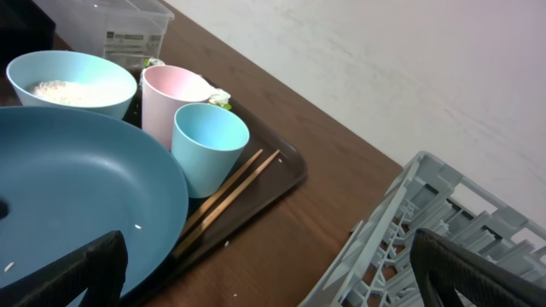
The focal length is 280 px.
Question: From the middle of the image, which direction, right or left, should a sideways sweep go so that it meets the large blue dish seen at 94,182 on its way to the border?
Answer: left

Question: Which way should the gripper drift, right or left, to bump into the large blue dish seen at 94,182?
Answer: left

